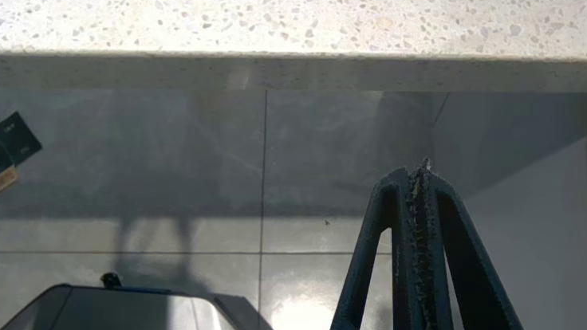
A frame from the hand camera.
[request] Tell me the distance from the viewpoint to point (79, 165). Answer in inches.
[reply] 44.8 inches
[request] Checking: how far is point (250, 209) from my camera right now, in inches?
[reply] 42.4 inches
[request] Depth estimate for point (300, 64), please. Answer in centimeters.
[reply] 24.2 centimeters
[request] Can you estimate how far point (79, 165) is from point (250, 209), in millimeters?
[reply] 369 millimeters
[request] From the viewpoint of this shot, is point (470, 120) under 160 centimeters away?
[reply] yep
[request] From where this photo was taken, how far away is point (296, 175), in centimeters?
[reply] 109.0 centimeters
